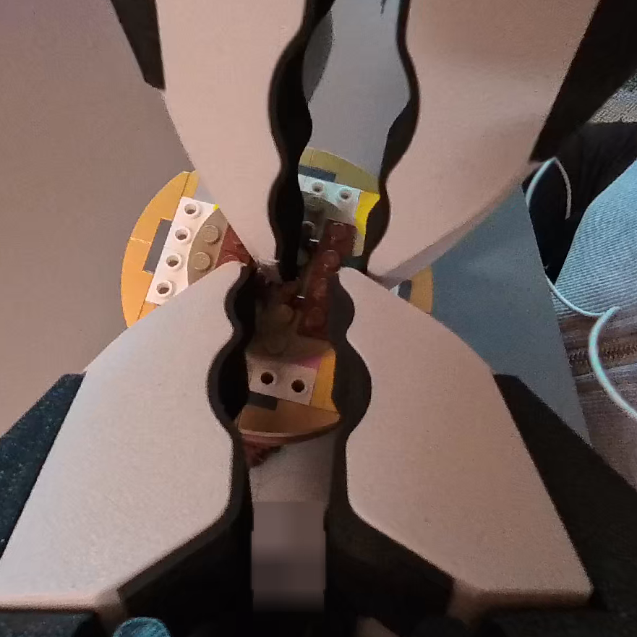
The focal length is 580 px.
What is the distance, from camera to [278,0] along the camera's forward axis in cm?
9.0

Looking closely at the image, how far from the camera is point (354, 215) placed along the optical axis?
0.165 metres

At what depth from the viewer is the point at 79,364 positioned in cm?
20.4

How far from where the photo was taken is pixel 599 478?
0.078 m

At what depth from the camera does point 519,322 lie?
229 mm

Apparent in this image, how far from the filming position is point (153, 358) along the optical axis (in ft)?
0.322

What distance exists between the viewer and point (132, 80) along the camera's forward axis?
0.245 m
